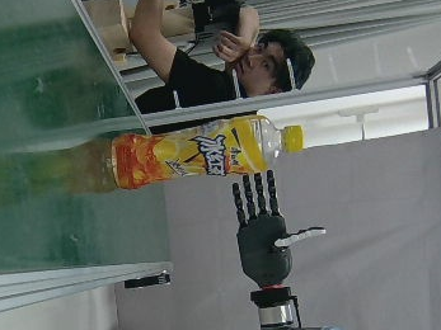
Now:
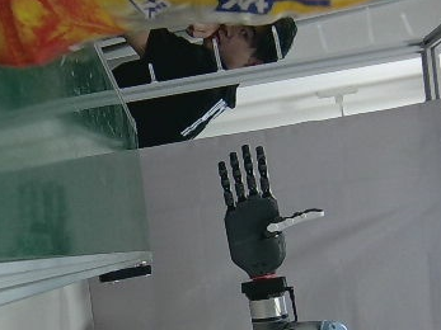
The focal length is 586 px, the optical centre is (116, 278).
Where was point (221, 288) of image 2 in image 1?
[235, 297]
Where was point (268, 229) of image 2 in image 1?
[276, 244]
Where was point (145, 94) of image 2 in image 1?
[168, 119]
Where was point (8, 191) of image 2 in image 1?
[65, 221]
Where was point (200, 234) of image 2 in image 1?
[217, 246]
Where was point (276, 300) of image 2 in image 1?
[282, 307]
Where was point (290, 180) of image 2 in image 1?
[301, 199]
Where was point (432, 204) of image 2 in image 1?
[433, 224]
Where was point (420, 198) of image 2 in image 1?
[421, 218]
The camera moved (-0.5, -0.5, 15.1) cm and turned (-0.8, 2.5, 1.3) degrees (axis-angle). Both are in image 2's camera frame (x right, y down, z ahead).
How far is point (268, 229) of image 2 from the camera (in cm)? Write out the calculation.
Same point in image 1: (276, 244)
Lens distortion: small
With the camera's turn undone = (276, 244) rotated by (0.8, -2.5, -1.3) degrees = (248, 233)
Parallax in x = 248 − 268 = -20 px
Pixels from centre = 248 − 116 = 132 px
Depth = (focal length × move right − pixels from centre × move ahead) / parallax = (586 × (-0.5) − 132 × 15.1) / (-20) = (-293 − 1993.2) / (-20) = -2286.2 / (-20) = 114.3 cm
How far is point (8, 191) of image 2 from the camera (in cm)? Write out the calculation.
Same point in image 1: (65, 221)
Lens distortion: small
With the camera's turn undone = (65, 221) rotated by (0.8, -2.5, -1.3) degrees = (38, 214)
Parallax in x = 38 − 8 = 30 px
Pixels from centre = 38 − 116 = -78 px
Depth = (focal length × move right − pixels from centre × move ahead) / parallax = (586 × (-0.5) − (-78) × 15.1) / 30 = (-293 − (-1177.8)) / 30 = 884.8 / 30 = 29.5 cm
